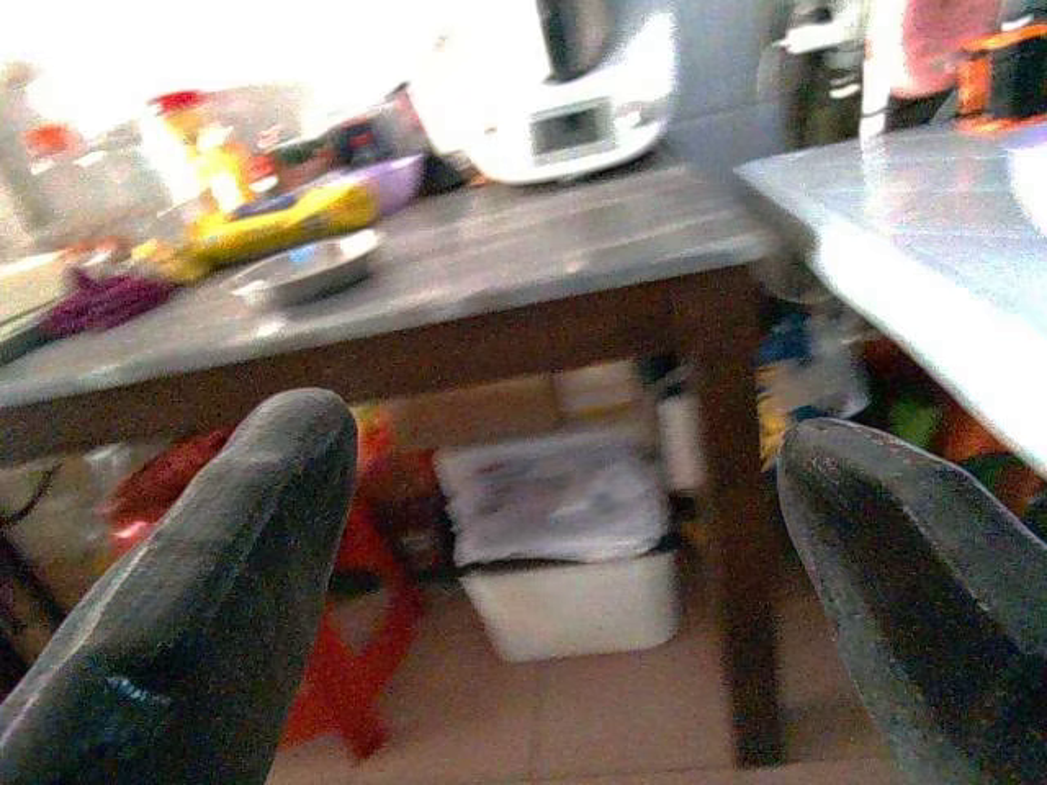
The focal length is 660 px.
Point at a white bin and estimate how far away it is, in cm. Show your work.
Pixel: (573, 596)
Edge pixels: (480, 617), (677, 598)
Apparent size = √((677 - 480)² + (617 - 598)²) = 198 px
Physical size ≈ 29.9 cm
Depth = focal length · physical size / apparent size = 660 · 29.9 / 198 = 99.7 cm
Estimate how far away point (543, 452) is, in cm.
109.0
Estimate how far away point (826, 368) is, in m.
0.84
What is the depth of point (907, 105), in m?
0.72
